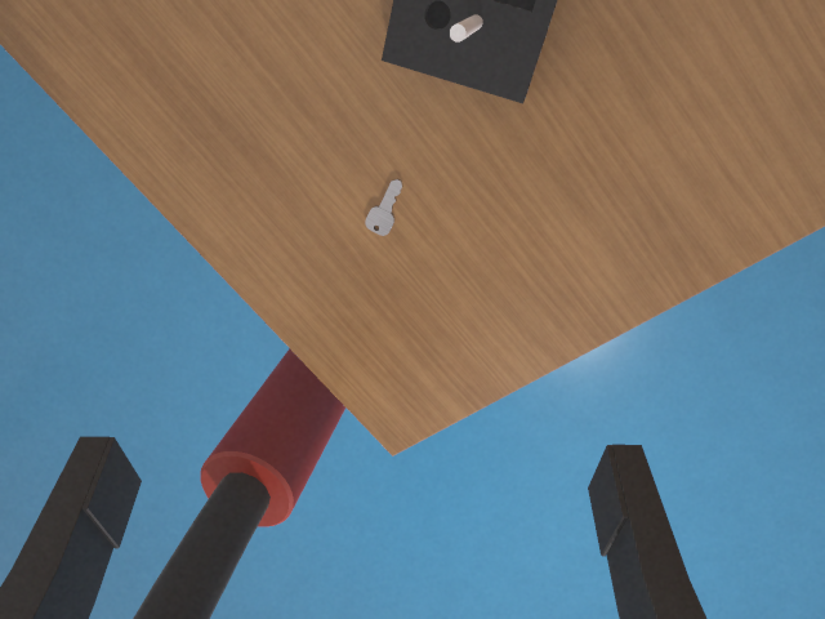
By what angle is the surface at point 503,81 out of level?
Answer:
0°.
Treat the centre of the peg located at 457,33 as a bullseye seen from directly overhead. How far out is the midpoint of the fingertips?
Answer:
0.066 m.
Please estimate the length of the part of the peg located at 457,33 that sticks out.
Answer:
0.060 m.
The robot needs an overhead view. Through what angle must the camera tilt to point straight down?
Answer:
31°.
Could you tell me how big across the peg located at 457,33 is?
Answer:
0.008 m.
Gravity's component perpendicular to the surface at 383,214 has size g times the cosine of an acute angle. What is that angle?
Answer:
2°.
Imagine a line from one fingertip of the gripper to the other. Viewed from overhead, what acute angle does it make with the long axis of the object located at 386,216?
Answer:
65°.
